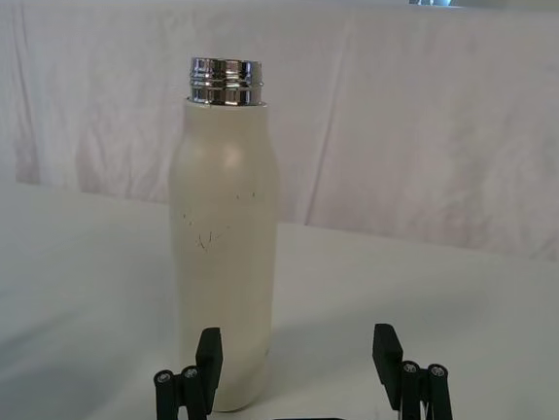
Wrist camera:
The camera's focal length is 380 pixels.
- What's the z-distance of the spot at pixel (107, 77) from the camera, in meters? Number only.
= 0.632
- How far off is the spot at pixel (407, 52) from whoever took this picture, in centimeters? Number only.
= 51.6
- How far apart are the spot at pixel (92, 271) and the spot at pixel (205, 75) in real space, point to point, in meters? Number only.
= 0.310
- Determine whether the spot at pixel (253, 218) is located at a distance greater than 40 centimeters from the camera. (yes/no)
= no
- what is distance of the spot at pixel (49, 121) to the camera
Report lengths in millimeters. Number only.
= 687
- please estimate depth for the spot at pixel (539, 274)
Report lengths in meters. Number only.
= 0.472
